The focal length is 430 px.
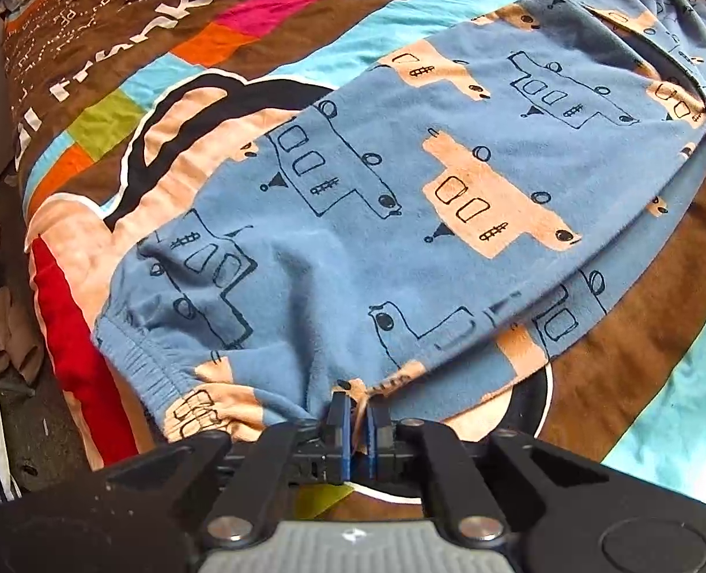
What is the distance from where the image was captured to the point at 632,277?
6.92 inches

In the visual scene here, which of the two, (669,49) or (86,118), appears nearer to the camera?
(669,49)

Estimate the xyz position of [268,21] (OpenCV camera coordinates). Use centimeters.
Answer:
(-7.7, -24.4, 33.4)

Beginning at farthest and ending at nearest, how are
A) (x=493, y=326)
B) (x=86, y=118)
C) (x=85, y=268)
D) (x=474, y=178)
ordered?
1. (x=86, y=118)
2. (x=85, y=268)
3. (x=474, y=178)
4. (x=493, y=326)

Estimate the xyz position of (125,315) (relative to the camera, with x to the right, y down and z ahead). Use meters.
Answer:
(-0.110, 0.013, 0.186)

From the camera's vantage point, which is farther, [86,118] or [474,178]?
[86,118]

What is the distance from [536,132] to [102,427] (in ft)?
0.990

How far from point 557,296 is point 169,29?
17.79 inches

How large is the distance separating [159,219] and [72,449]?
2.376 ft

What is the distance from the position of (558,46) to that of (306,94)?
185 mm

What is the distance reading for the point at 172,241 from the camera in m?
0.191

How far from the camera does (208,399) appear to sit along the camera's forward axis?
0.156 meters

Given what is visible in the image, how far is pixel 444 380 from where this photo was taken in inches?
6.82

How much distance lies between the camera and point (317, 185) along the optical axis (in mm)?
222

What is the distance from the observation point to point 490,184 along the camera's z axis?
0.692 feet

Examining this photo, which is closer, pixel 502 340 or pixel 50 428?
pixel 502 340

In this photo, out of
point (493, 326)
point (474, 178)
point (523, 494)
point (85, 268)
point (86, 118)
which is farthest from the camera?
point (86, 118)

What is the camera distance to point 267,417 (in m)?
0.158

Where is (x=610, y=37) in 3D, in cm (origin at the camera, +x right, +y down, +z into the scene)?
(17.9, -17.7, 22.3)

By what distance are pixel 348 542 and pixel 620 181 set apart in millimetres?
216

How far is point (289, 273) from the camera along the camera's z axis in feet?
0.617

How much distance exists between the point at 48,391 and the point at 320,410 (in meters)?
0.886

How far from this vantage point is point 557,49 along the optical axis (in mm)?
246
